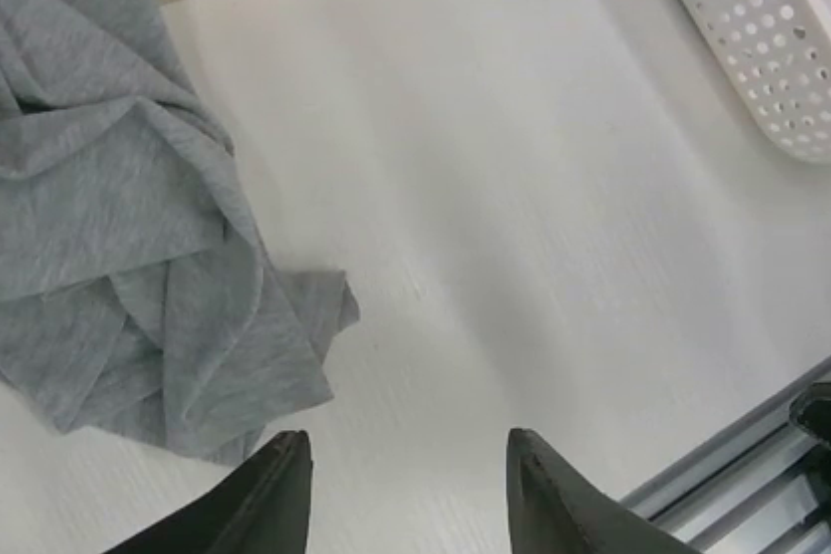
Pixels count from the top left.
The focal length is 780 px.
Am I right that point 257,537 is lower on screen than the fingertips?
yes
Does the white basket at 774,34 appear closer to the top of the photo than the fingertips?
yes
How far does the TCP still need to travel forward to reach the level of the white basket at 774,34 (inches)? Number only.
11.4
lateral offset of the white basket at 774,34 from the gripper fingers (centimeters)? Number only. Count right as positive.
18.3
